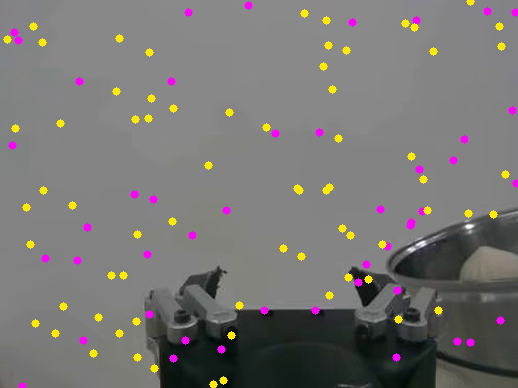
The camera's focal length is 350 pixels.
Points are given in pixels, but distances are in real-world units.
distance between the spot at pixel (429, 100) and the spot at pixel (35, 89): 691 mm
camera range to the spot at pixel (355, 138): 610 mm
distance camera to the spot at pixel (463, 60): 625 mm
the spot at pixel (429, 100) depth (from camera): 622 mm
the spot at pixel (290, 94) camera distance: 605 mm
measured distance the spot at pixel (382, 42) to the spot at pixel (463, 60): 158 mm
